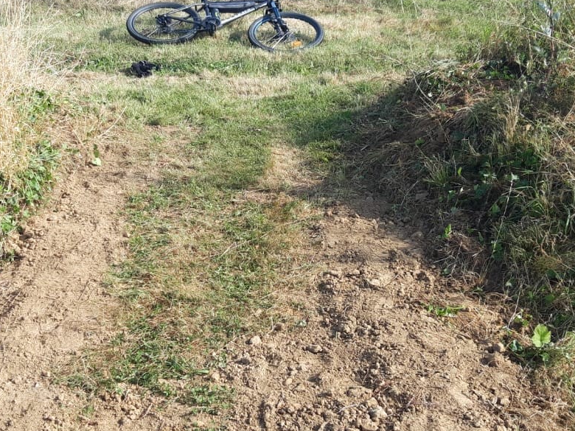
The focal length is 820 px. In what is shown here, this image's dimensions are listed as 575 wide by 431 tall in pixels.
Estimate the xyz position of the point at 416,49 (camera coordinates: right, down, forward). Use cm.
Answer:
(135, -174, 868)

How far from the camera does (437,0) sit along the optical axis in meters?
11.0

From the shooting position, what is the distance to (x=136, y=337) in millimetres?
4269

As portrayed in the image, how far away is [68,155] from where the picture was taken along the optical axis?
19.4 ft

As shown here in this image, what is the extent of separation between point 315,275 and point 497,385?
4.03 ft

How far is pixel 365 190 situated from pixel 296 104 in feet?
6.12

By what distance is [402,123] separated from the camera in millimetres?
6124

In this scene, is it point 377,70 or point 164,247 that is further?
point 377,70

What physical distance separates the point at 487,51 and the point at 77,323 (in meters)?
3.77

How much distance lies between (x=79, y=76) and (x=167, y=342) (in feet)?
14.4

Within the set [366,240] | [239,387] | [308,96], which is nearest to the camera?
[239,387]

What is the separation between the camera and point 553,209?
471 cm

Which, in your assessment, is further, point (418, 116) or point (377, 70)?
point (377, 70)

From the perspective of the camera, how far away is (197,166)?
19.5 feet

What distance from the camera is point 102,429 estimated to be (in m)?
3.68

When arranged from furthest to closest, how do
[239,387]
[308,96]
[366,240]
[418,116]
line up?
1. [308,96]
2. [418,116]
3. [366,240]
4. [239,387]

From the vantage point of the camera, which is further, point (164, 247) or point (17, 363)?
point (164, 247)

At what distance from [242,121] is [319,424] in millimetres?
3601

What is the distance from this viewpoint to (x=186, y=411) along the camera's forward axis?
3770mm

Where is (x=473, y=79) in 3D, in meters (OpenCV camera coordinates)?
(1.36, -0.99, 6.07)

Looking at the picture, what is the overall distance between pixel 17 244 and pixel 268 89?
3.30 m

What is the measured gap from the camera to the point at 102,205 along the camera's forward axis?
17.7ft

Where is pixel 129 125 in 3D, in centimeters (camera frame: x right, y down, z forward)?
(-128, -73, 659)
